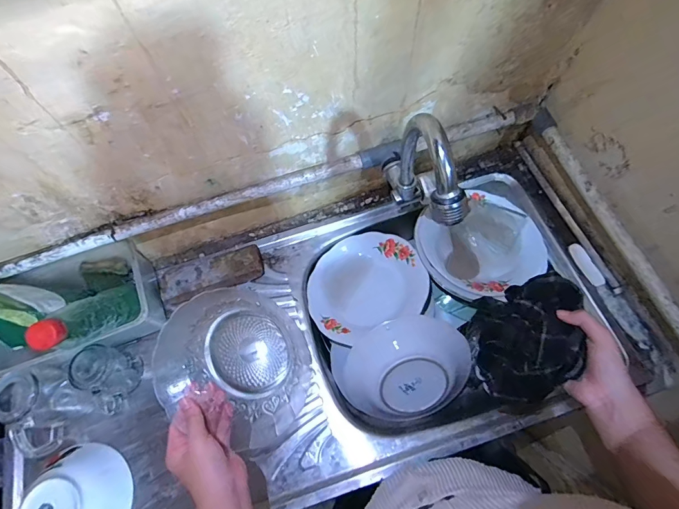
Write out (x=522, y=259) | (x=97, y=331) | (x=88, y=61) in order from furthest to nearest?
(x=522, y=259)
(x=97, y=331)
(x=88, y=61)

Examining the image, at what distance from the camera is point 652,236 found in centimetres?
54.3

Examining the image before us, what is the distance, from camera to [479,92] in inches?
22.94

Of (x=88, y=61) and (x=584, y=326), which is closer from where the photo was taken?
(x=88, y=61)

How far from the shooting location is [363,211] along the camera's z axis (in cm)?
71.8

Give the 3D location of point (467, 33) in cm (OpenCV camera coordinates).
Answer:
(16.0, -27.7, 47.8)

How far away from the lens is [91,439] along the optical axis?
59.7cm

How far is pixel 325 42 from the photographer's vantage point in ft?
1.390

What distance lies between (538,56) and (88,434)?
893 millimetres

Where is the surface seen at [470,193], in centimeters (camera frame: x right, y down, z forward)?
(24.3, -11.4, 70.8)

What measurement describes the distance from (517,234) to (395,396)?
35.3cm

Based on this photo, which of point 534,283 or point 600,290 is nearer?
point 534,283

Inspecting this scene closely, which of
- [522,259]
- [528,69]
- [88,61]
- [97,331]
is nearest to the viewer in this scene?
[88,61]

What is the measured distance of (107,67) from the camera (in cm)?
37.1

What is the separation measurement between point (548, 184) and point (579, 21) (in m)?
0.267

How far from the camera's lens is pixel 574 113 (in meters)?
0.602

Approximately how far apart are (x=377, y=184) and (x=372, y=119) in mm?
150

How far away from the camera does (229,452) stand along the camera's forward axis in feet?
1.473

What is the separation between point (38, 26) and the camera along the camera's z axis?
323mm

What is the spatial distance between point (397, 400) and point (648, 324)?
16.14 inches

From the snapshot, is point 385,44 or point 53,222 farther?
point 53,222

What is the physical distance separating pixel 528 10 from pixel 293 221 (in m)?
0.467

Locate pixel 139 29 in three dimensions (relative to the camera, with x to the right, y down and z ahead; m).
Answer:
(-0.184, -0.207, 0.350)
